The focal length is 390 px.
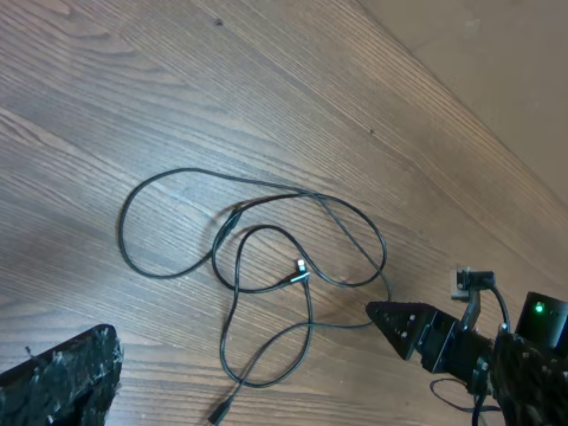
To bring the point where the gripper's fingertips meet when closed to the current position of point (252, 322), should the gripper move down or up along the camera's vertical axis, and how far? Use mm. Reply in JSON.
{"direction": "down", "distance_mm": 109}

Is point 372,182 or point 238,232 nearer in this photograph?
point 238,232

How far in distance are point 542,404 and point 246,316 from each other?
0.449 metres

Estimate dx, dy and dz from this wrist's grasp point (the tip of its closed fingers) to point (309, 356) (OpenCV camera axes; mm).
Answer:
(31, 171, 450)

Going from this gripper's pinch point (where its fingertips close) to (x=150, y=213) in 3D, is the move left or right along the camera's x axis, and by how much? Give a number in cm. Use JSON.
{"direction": "left", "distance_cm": 15.6}

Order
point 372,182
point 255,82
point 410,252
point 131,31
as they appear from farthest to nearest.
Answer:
point 410,252
point 372,182
point 255,82
point 131,31

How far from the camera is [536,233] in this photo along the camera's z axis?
0.786 meters

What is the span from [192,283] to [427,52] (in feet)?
1.638

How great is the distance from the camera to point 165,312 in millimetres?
458

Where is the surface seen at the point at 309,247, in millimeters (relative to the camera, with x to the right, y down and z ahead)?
(37, 49, 540)

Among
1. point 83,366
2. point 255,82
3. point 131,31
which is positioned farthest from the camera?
point 255,82

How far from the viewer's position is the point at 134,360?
1.459 feet

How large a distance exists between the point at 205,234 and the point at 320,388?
28.4 centimetres

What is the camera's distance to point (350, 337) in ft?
1.890

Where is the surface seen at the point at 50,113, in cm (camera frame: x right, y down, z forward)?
(-23.4, -10.1, 40.3)

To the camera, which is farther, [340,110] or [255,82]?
[340,110]

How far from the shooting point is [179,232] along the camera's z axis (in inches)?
18.17

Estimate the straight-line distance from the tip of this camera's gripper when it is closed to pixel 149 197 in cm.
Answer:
38.8

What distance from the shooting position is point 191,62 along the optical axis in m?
0.462

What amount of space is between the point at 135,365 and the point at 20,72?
0.325m

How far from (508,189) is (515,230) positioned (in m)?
0.086

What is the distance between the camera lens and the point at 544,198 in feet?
2.610

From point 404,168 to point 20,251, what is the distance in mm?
515

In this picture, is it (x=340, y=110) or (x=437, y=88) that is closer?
(x=340, y=110)

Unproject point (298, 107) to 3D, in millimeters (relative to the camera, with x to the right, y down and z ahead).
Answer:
(21, -145, 525)

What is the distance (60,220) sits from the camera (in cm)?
41.0

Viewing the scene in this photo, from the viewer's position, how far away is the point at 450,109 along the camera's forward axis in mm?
657
